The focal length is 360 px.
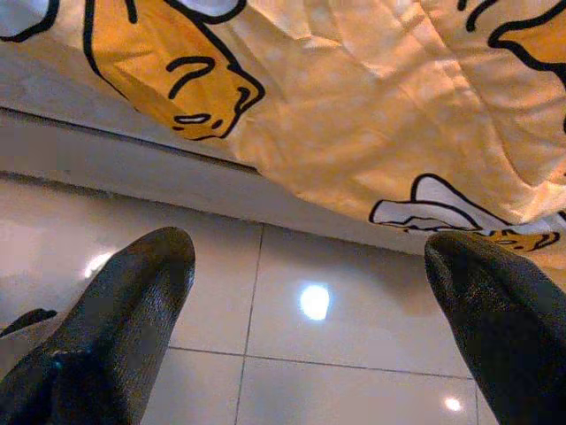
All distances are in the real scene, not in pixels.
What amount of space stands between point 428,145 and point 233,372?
0.524 metres

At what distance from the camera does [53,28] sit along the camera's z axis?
0.247m

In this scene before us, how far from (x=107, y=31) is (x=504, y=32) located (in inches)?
10.49

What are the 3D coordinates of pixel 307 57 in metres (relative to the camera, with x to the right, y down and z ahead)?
(0.019, -0.113, 0.262)

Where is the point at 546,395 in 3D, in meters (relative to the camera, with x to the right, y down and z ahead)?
(0.046, 0.032, 0.061)

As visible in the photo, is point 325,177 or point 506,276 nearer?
point 506,276

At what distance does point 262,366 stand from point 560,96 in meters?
0.600

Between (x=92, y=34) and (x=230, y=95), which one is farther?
(x=230, y=95)

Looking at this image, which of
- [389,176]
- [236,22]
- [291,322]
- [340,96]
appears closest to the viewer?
[236,22]

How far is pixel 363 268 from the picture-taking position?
76.5 centimetres

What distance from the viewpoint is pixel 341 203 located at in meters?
0.426

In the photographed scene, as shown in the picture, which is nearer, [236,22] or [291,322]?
[236,22]

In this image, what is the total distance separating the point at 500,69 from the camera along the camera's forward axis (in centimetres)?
24.3

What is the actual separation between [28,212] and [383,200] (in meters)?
0.595

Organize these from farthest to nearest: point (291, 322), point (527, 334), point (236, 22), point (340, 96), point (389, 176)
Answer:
1. point (291, 322)
2. point (389, 176)
3. point (340, 96)
4. point (236, 22)
5. point (527, 334)

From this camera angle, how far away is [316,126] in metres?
0.320

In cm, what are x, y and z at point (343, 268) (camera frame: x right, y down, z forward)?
(13.0, 12.2, 75.1)

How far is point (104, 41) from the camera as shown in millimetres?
251

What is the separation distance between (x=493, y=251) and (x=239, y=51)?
233 millimetres

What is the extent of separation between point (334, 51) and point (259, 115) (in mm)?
90

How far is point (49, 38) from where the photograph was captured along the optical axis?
0.255 m

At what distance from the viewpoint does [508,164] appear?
0.294m

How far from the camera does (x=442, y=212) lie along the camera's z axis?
0.391 meters
